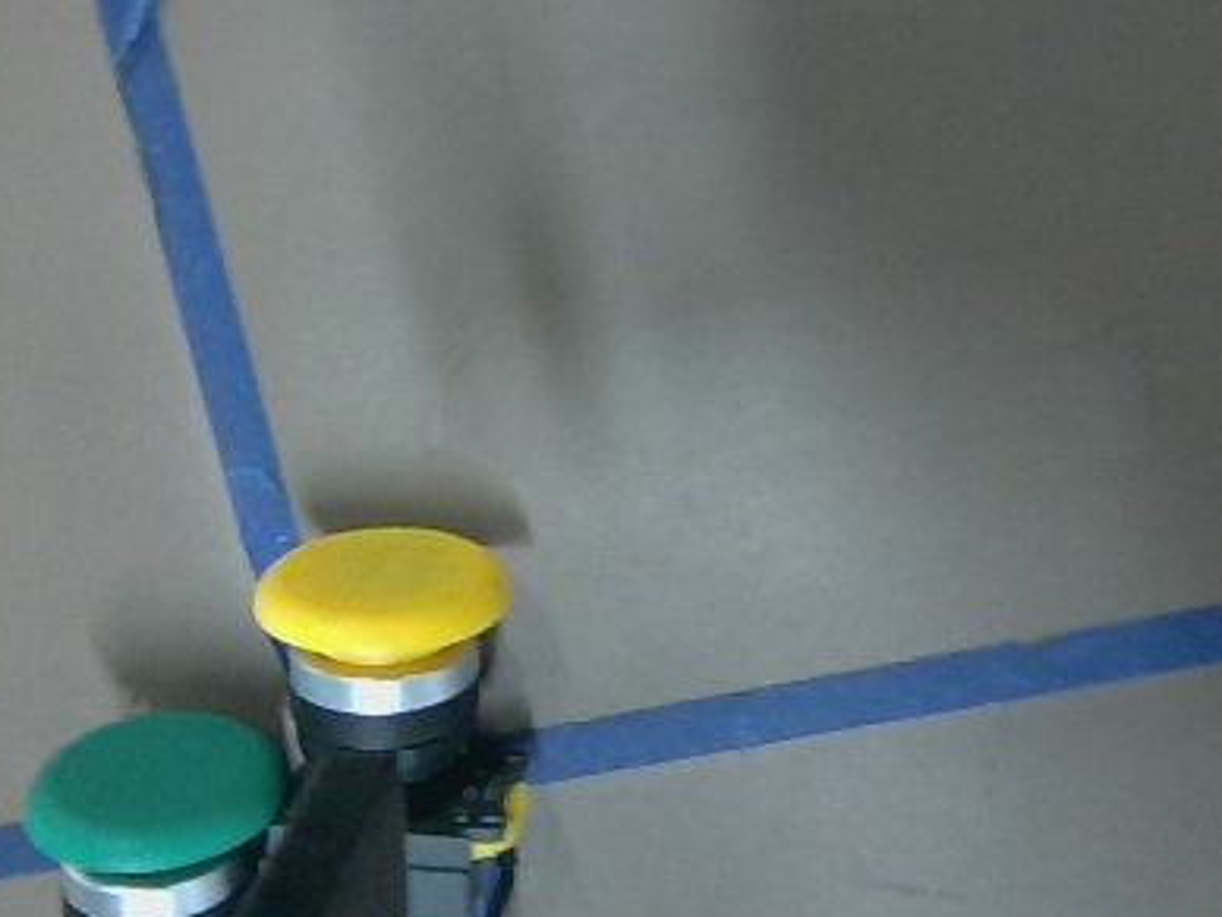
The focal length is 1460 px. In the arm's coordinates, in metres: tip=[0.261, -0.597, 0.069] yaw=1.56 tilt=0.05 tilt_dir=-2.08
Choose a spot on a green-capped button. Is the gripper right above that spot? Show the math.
Green-capped button: pixel (159, 792)
Where the gripper would land: (826, 571)
Gap right in the image ~ -0.109 m
Gap up in the image ~ -0.033 m
Image right, in the arm's axes = (cos(yaw), sin(yaw)) = (cos(1.56), sin(1.56)) = (0.011, 1.000)
Image up, in the arm's axes = (-sin(yaw), cos(yaw)) = (-1.000, 0.011)
Move = gap right * image right + gap up * image up = -0.109 * (0.011, 1.000) + (-0.033) * (-1.000, 0.011) = (0.032, -0.109) m
Goal = tip + move = (0.261, -0.597) + (0.032, -0.109) = (0.293, -0.706) m
Length of the move = sqrt(0.032**2 + (-0.109)**2) = 0.114 m
Lined up (within 0.02 m)? 0.114 >= 0.02, so no
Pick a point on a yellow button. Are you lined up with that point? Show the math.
Yellow button: pixel (376, 597)
Where the gripper would land: (826, 571)
Gap right in the image ~ -0.072 m
Gap up in the image ~ -0.002 m
Image right, in the arm's axes = (cos(yaw), sin(yaw)) = (cos(1.56), sin(1.56)) = (0.011, 1.000)
Image up, in the arm's axes = (-sin(yaw), cos(yaw)) = (-1.000, 0.011)
Move = gap right * image right + gap up * image up = -0.072 * (0.011, 1.000) + (-0.002) * (-1.000, 0.011) = (0.001, -0.072) m
Goal = tip + move = (0.261, -0.597) + (0.001, -0.072) = (0.262, -0.669) m
Length of the move = sqrt(0.001**2 + (-0.072)**2) = 0.072 m
Lined up (within 0.02 m)? 0.072 >= 0.02, so no
